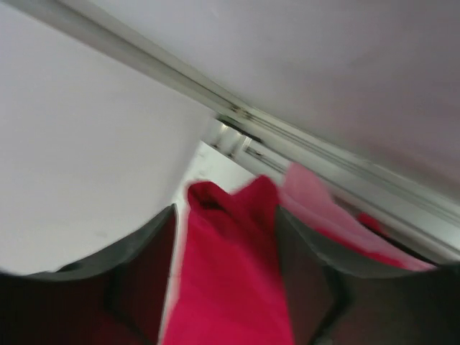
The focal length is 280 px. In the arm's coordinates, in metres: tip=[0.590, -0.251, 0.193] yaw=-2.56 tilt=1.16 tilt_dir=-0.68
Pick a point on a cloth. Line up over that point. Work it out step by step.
Cloth: pixel (231, 303)
Going straight down, the gripper lands at: (249, 214)
Error right in the image ≈ -0.018 m
Error up in the image ≈ -0.054 m
Image right, in the arm's axes = (cos(yaw), sin(yaw)) = (cos(-2.56), sin(-2.56)) = (-0.836, -0.549)
Image up, in the arm's axes = (-sin(yaw), cos(yaw)) = (0.549, -0.836)
Move = error right × image right + error up × image up = -0.018 × (-0.836, -0.549) + (-0.054) × (0.549, -0.836) = (-0.015, 0.055) m
Goal = tip + move = (0.590, -0.251) + (-0.015, 0.055) = (0.575, -0.196) m
Distance to move = √((-0.015)² + 0.055²) = 0.057 m
Lined up to begin with (within 0.02 m)? 0.057 ≥ 0.02, so no
